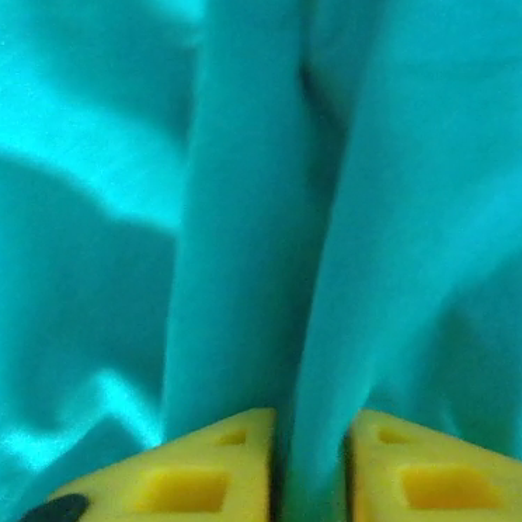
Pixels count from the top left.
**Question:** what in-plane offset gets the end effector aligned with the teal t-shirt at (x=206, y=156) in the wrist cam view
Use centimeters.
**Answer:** left 2.5; up 2.9

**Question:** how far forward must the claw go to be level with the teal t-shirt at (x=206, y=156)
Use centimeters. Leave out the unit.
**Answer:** 6.1

